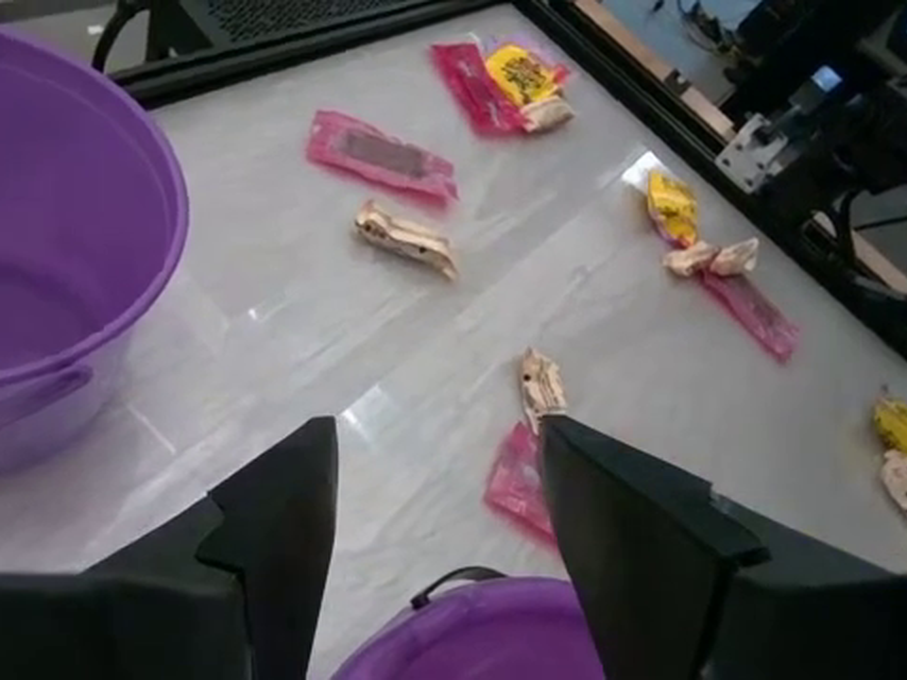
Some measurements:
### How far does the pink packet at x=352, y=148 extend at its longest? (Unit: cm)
11.2

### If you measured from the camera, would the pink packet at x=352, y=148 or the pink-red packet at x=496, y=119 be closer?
pink packet

